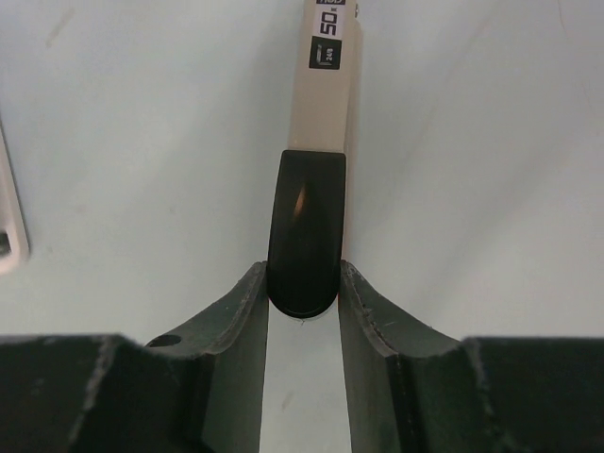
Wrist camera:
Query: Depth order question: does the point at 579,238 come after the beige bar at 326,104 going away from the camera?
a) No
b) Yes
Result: b)
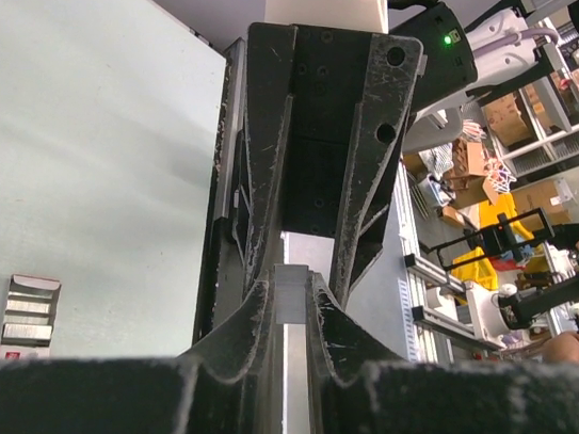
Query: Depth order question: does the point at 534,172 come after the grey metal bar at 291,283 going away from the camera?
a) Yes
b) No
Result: a)
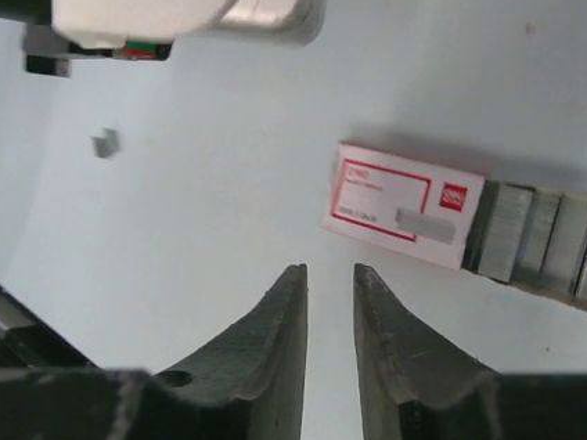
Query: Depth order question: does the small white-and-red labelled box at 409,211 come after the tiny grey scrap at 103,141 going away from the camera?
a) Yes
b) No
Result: b)
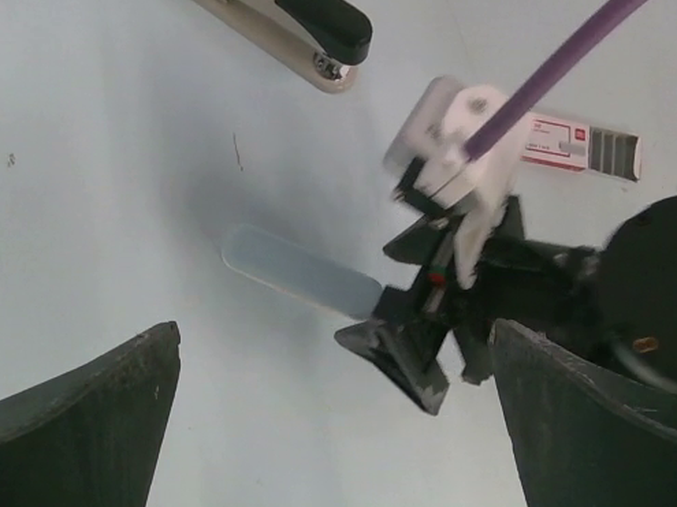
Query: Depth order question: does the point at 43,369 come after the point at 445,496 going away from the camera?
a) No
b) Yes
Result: a)
